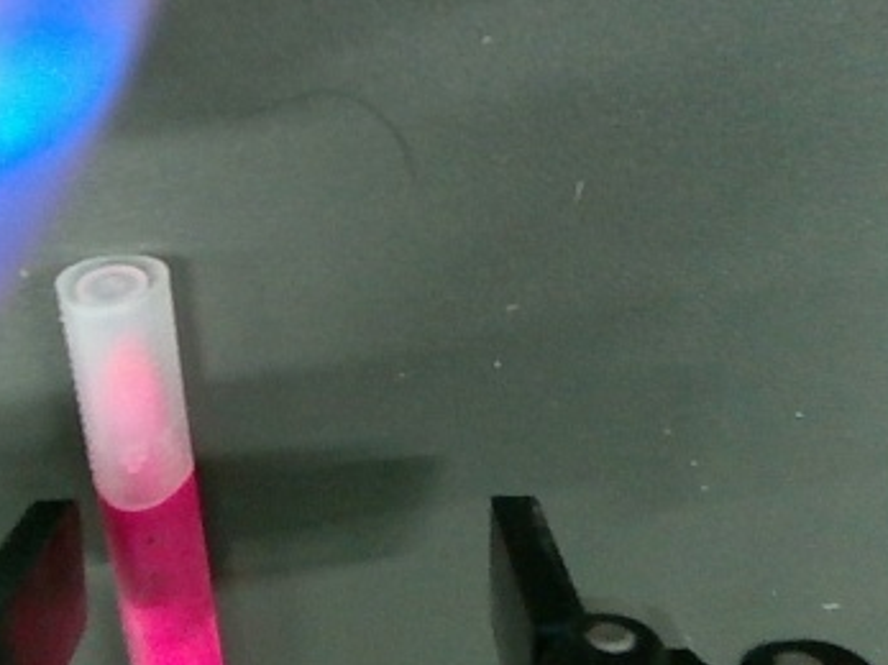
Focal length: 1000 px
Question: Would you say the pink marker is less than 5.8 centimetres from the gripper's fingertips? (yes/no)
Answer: yes

